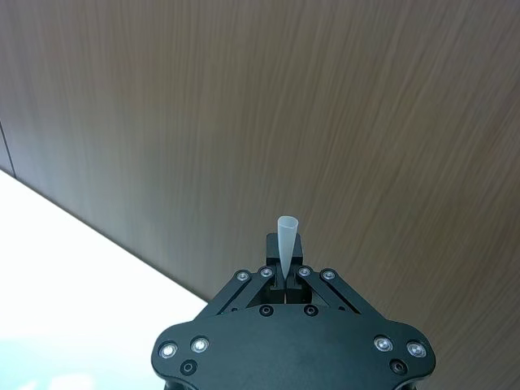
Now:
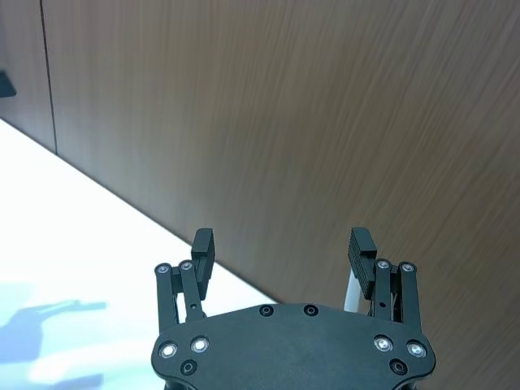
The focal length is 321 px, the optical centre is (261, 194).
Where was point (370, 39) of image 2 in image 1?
[272, 59]
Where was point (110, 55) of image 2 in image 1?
[44, 78]
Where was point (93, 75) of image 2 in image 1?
[32, 98]
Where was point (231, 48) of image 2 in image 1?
[150, 70]
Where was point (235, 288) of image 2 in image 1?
[187, 303]
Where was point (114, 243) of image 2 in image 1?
[66, 265]
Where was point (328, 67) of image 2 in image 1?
[238, 88]
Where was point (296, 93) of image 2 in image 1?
[213, 114]
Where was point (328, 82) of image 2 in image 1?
[240, 102]
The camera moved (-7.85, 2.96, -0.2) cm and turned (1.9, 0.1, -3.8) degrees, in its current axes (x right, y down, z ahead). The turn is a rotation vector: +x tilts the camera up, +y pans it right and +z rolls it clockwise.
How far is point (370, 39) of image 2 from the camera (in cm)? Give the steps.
Match in image 1: (272, 59)
Lens distortion: small
Without the rotation = (272, 59) rotated by (-1.9, -0.1, 3.8) degrees = (280, 72)
Shift in x = 280 − 370 = -90 px
Pixels from centre = 280 − 261 = 19 px
Depth = (focal length × move right − pixels from centre × move ahead) ÷ shift = (321 × (-7.85) − 19 × (-0.2)) ÷ (-90) = (-2519.85 − (-3.8)) ÷ (-90) = -2516.05 ÷ (-90) = 28.0 cm
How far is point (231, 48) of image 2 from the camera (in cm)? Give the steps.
Match in image 1: (150, 70)
Lens distortion: small
Without the rotation = (150, 70) rotated by (-1.9, -0.1, 3.8) degrees = (159, 75)
Shift in x = 159 − 231 = -72 px
Pixels from centre = 159 − 261 = -102 px
Depth = (focal length × move right − pixels from centre × move ahead) ÷ shift = (321 × (-7.85) − (-102) × (-0.2)) ÷ (-72) = (-2519.85 − 20.4) ÷ (-72) = -2540.25 ÷ (-72) = 35.3 cm
